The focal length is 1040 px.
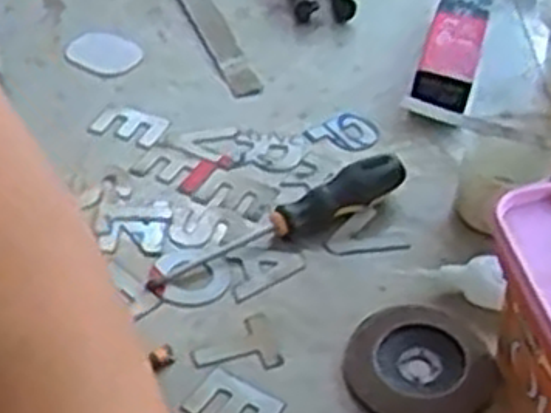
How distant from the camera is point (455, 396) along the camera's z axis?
649mm

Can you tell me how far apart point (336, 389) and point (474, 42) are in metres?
0.373

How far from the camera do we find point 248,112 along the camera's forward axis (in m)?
0.846

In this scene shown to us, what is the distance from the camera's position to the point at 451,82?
2.849 feet

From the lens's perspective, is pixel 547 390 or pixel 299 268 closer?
pixel 547 390

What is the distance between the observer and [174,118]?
0.845 meters

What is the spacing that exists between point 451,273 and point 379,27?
31.7cm

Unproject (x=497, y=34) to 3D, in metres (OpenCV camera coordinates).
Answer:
(0.203, -0.157, 0.946)

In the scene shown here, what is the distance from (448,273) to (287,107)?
0.735 ft

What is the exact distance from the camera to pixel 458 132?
0.790 meters

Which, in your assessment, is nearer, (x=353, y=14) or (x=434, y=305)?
(x=434, y=305)

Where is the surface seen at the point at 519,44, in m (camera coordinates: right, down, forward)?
(0.217, -0.145, 0.923)

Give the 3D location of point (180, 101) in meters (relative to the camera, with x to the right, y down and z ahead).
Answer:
(-0.077, -0.086, 0.871)

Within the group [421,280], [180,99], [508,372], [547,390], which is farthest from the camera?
[180,99]

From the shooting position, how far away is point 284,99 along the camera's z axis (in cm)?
85.8

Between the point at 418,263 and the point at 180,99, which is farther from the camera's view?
the point at 180,99

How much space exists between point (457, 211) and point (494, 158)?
5.2cm

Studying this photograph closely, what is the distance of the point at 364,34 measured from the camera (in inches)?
36.99

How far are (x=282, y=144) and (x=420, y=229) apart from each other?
12.9 centimetres

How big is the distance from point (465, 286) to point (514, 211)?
4.98 inches

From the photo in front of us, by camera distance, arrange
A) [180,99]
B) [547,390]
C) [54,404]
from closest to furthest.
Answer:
[54,404] → [547,390] → [180,99]

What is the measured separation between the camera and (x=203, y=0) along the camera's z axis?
3.116 feet

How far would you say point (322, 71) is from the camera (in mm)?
877
